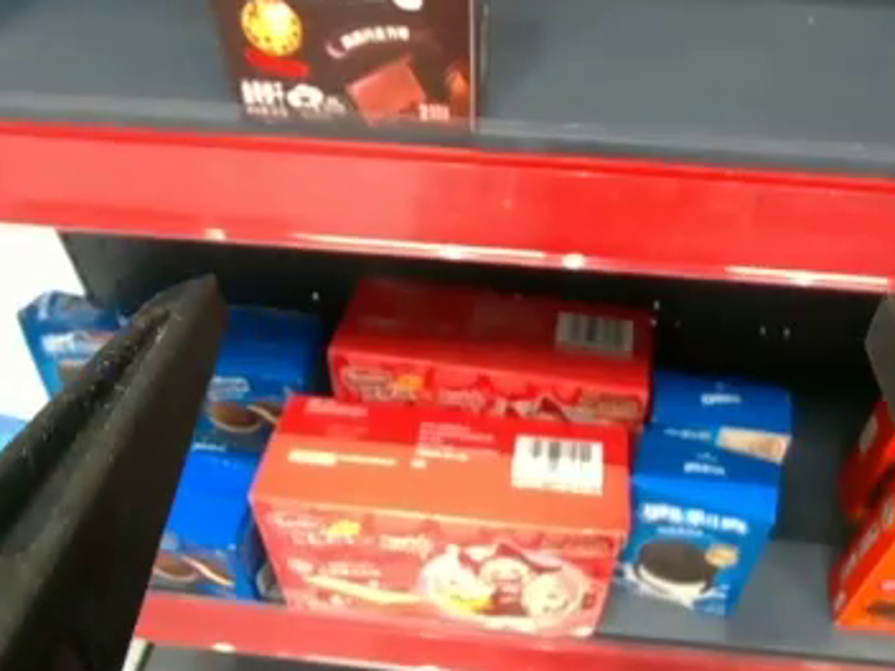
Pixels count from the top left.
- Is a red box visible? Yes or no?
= Yes.
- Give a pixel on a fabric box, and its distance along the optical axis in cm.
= Not in this picture.
